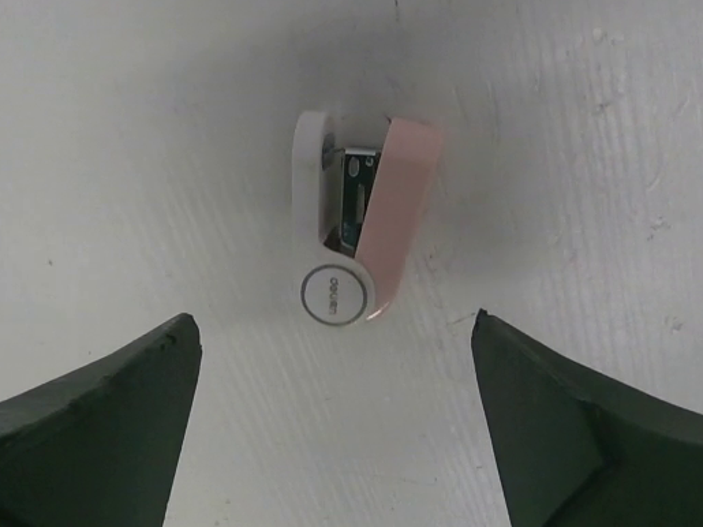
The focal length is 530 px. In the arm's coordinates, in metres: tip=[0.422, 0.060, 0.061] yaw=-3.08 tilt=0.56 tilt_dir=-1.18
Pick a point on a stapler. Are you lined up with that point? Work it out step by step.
Stapler: at (363, 210)
Going straight down, the gripper lands at: (348, 301)
Gap right in the image ≈ 0.004 m
Gap up in the image ≈ 0.028 m
Image right, in the arm's axes = (cos(yaw), sin(yaw)) = (cos(-3.08), sin(-3.08)) = (-0.998, -0.062)
Image up, in the arm's axes = (-sin(yaw), cos(yaw)) = (0.062, -0.998)
Move = gap right * image right + gap up * image up = 0.004 * (-0.998, -0.062) + 0.028 * (0.062, -0.998) = (-0.002, -0.028) m
New position = tip + move = (0.422, 0.060) + (-0.002, -0.028) = (0.420, 0.032) m
Distance to move = sqrt((-0.002)^2 + (-0.028)^2) = 0.028 m
Lined up (within 0.02 m)? 0.028 >= 0.02, so no
